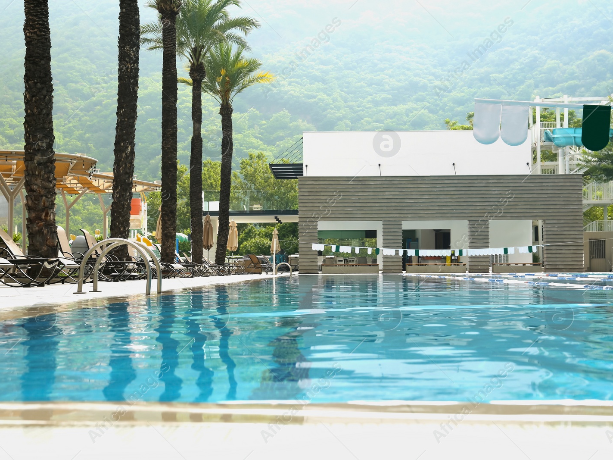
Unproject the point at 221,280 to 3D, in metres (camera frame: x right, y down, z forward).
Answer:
(-2.22, 1.33, 15.22)

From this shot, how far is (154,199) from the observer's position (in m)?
73.5

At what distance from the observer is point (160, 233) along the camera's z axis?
70.1 ft

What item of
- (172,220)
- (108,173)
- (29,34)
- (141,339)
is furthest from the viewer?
(108,173)

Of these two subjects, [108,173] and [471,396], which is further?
[108,173]

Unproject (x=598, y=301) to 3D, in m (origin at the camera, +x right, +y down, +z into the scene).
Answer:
(3.85, 0.94, 7.75)

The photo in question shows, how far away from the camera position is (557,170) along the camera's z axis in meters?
40.4

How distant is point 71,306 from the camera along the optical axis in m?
6.44

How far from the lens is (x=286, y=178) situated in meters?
34.6

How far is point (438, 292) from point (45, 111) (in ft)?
24.8

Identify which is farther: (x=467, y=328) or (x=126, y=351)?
(x=467, y=328)

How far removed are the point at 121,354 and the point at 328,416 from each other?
73.0 inches

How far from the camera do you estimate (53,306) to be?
20.4 ft

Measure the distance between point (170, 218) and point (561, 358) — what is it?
590 inches

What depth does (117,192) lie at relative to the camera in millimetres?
13273

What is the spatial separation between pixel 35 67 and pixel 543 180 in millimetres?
25176

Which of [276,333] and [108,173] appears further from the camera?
[108,173]

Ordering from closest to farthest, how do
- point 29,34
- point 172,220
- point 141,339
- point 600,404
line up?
point 600,404 < point 141,339 < point 29,34 < point 172,220

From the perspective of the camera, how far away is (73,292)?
856 cm

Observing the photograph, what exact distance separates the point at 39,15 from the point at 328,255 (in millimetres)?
29517

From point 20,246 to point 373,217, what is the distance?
55.0 ft

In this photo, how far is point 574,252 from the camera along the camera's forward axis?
93.8 ft

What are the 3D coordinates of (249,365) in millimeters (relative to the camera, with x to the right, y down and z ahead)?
(-303, 720, 3109)
